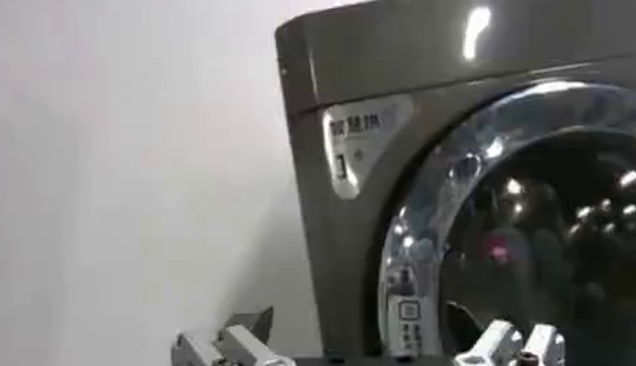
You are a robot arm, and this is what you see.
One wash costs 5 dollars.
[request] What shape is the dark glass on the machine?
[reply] The dark glass is round.
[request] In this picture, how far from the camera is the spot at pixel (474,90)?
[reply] 603 millimetres.
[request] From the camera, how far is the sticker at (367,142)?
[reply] 596 millimetres.
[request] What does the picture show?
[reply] A dark grey front-loading laundry machine stands by a white wall, with parts of a gripper visible along the bottom edge.
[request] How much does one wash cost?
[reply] 5 dollars
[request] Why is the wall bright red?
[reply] It isn't red; the wall is white.
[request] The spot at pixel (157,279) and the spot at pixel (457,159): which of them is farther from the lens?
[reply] The spot at pixel (157,279).
